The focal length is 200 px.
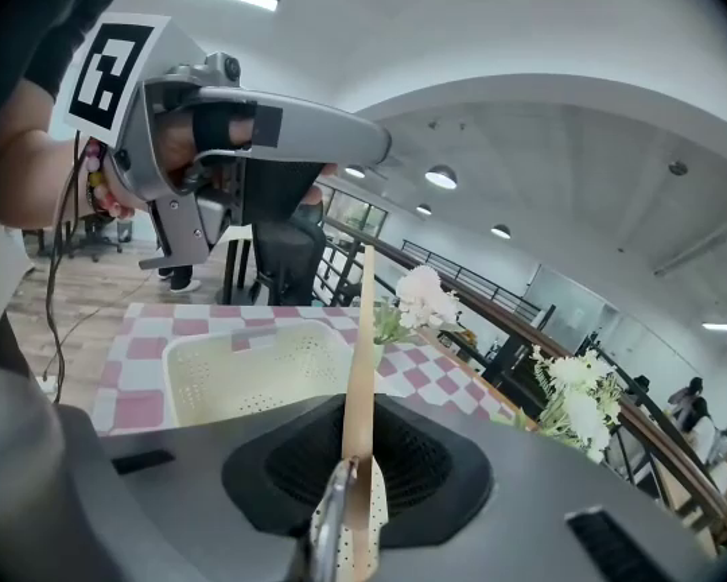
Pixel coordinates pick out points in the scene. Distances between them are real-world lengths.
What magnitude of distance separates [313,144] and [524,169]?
5.04 metres

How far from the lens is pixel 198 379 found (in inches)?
9.30

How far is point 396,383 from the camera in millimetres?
525

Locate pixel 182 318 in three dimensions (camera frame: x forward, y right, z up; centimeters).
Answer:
(41.2, -46.0, -6.9)

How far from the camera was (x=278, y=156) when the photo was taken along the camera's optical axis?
3.82 inches

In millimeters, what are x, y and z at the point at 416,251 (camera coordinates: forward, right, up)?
(7854, 2092, 1564)

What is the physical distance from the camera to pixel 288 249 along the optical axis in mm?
899

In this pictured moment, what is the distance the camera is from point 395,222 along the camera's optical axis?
8.57 metres

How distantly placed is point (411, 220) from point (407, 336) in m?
8.40

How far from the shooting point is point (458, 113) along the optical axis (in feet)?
8.34

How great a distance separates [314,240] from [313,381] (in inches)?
21.74

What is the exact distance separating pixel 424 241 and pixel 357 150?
8.11 metres

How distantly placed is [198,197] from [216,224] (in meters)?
0.02

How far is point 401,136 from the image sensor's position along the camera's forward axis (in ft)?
12.60

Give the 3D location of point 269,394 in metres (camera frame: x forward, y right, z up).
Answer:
(0.345, -0.179, -0.198)

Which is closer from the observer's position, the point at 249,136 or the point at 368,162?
the point at 249,136

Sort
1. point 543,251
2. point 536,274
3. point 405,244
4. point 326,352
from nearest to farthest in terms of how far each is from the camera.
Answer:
point 326,352, point 543,251, point 536,274, point 405,244

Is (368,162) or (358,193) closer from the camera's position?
(368,162)

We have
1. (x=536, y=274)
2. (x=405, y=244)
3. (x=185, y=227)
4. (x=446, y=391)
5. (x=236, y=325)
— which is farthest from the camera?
(x=405, y=244)

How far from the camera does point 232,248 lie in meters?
1.54

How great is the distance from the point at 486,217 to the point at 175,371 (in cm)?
688.3

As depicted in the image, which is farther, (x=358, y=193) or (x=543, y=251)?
(x=358, y=193)

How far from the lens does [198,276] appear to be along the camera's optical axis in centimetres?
203.7
